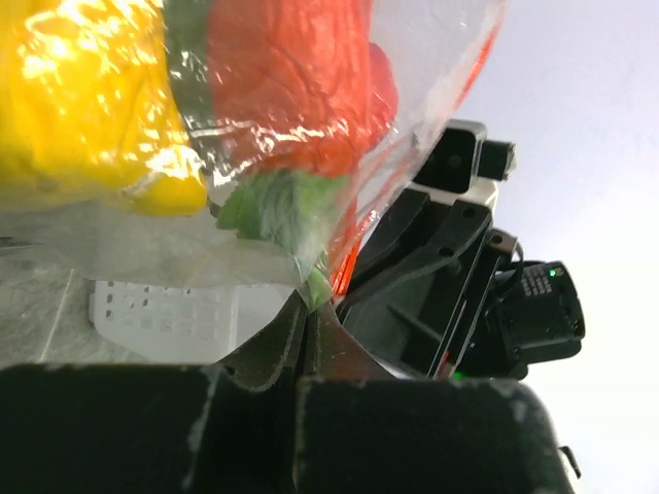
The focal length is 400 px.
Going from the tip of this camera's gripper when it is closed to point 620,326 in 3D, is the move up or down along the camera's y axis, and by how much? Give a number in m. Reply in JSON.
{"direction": "down", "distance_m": 0.122}

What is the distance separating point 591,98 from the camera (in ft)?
2.335

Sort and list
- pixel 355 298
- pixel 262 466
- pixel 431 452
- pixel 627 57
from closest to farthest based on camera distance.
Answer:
1. pixel 431 452
2. pixel 262 466
3. pixel 355 298
4. pixel 627 57

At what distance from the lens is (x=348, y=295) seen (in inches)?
6.23

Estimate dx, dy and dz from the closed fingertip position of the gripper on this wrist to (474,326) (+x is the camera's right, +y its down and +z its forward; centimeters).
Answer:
(8.7, 2.5, 7.5)

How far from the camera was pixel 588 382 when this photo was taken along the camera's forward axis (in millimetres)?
729

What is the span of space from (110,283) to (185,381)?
24.9 centimetres

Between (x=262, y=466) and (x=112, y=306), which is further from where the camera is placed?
(x=112, y=306)

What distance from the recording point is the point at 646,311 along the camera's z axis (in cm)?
71.5

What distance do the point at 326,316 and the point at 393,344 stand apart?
8.6cm

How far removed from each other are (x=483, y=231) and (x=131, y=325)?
8.30 inches

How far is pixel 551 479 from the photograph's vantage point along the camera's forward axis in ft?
0.094

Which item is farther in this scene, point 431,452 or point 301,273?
point 301,273

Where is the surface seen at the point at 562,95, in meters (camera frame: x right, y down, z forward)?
(0.421, -0.278, 0.716)

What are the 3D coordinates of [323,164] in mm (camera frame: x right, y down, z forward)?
(-1, -23, 111)

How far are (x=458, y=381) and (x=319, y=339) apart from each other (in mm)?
64

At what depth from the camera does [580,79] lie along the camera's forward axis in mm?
712

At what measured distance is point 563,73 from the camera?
2.344 ft

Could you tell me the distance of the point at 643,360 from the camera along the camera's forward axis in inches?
28.28

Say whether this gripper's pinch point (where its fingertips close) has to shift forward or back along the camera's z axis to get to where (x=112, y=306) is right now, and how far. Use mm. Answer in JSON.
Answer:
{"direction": "forward", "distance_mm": 96}

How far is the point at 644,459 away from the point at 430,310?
31.89 inches

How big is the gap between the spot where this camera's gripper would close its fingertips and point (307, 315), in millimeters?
33

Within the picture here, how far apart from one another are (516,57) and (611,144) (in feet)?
0.757

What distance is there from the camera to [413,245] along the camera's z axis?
21.9cm

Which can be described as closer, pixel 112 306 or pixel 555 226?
pixel 112 306

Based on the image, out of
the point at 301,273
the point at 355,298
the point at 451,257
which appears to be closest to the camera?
the point at 301,273

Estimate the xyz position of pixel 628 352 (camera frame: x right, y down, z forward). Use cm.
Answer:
(54.3, 18.6, 72.0)
